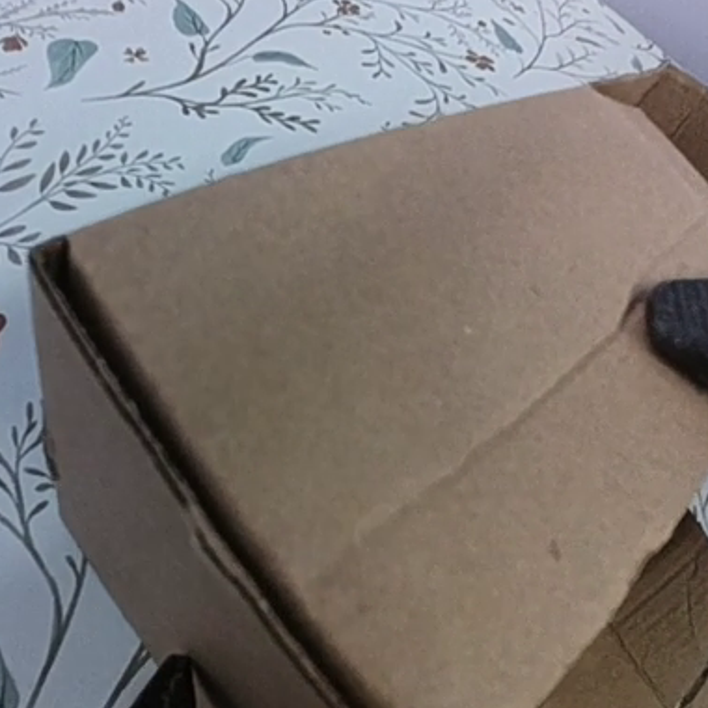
From the jaws, how far left or right is the box located at (379, 451)?
Right: 0.6 cm.

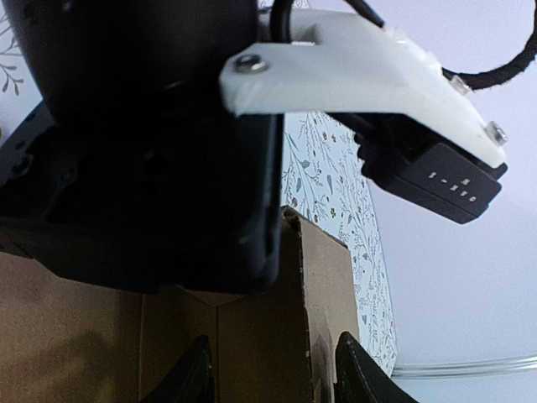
From the jaws, how far left or right is the box located at (80, 342)?
Left: 10.1 cm.

